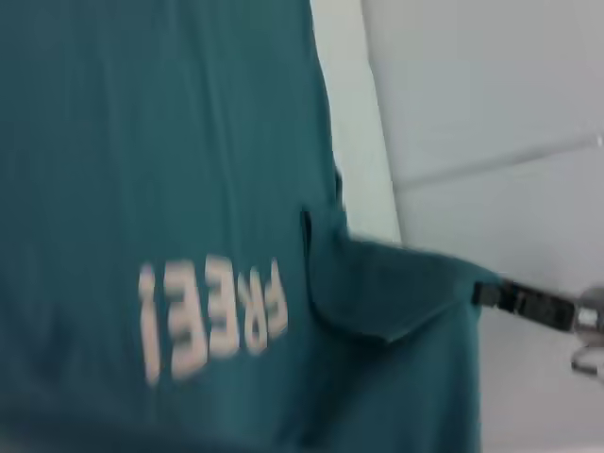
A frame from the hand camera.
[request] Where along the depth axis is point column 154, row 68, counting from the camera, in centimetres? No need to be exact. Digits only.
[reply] 33
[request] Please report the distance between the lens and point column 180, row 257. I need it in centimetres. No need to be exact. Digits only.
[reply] 32
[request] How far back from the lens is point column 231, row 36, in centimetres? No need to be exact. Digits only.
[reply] 44
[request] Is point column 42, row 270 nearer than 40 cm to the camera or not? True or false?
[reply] true
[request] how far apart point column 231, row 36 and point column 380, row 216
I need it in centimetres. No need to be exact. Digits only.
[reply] 40
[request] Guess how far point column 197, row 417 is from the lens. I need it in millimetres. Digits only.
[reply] 314
